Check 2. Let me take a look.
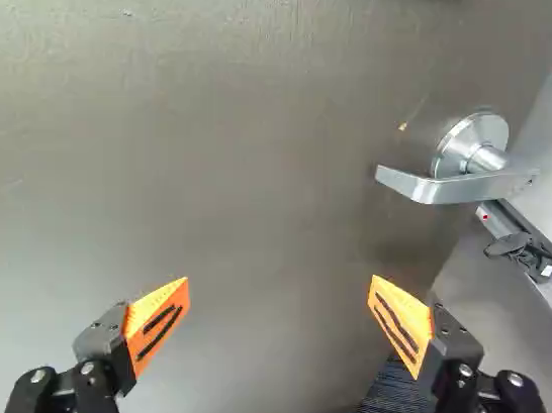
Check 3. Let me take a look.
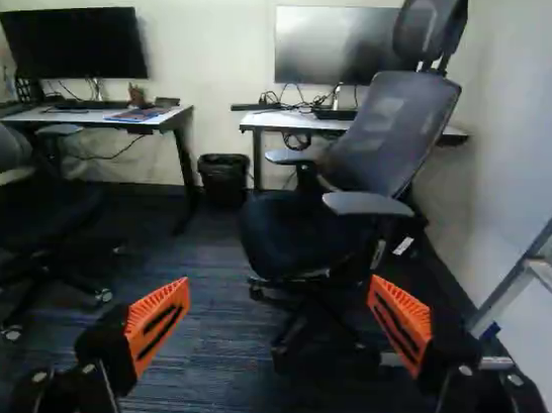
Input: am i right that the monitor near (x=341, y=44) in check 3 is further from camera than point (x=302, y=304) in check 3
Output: Yes
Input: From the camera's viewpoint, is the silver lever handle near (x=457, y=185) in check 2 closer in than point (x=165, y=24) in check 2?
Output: No
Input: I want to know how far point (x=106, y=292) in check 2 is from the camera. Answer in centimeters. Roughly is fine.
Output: It's roughly 24 cm from the lens.
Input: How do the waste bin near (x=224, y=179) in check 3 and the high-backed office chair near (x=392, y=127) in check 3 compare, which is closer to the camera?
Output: The closer one is the high-backed office chair.
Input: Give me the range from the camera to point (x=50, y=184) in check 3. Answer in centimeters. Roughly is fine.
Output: Roughly 115 cm.
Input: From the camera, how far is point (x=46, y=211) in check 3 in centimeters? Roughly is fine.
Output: Somewhere near 97 cm.
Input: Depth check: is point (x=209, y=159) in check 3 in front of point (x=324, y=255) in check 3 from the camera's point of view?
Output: No
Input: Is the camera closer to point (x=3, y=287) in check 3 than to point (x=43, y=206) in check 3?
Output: No
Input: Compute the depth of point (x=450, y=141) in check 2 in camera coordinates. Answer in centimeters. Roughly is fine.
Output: That's 23 cm.
